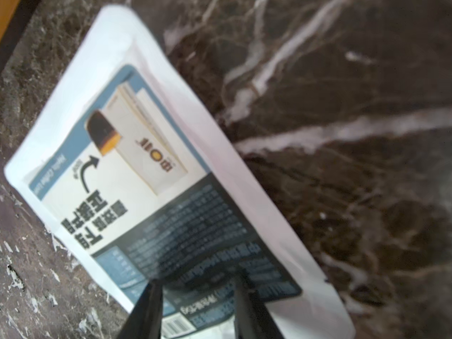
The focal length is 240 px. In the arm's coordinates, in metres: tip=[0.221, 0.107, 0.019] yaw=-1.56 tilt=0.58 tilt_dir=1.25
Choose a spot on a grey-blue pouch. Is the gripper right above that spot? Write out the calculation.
Grey-blue pouch: at (138, 179)
Where the gripper would land: (206, 282)
Error right in the image ≈ -0.028 m
Error up in the image ≈ 0.040 m
Image right, in the arm's axes = (cos(yaw), sin(yaw)) = (cos(-1.56), sin(-1.56)) = (0.011, -1.000)
Image up, in the arm's axes = (-sin(yaw), cos(yaw)) = (1.000, 0.011)
Move = error right · image right + error up · image up = -0.028 · (0.011, -1.000) + 0.040 · (1.000, 0.011) = (0.040, 0.028) m
Target = tip + move = (0.221, 0.107) + (0.040, 0.028) = (0.261, 0.135) m
Length of the move = √(0.040² + 0.028²) = 0.049 m
Lined up (within 0.02 m)? 0.049 ≥ 0.02, so no
